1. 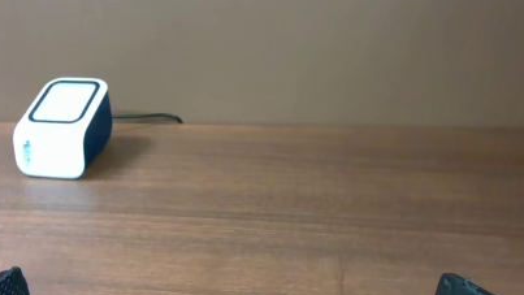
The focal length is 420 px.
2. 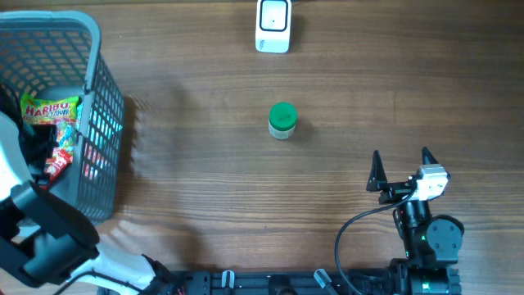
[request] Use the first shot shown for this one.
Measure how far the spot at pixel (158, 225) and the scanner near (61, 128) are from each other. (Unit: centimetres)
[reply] around 17.0 cm
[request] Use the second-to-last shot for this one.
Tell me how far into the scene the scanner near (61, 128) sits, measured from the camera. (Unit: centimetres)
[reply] around 46.9 cm
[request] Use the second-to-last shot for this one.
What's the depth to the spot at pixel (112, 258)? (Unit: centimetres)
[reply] around 37.1 cm
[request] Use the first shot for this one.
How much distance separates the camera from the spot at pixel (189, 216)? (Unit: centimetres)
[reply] around 42.8 cm
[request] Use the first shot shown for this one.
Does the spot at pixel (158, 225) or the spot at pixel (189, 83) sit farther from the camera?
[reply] the spot at pixel (189, 83)
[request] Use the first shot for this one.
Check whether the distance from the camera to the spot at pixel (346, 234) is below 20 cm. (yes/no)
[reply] no
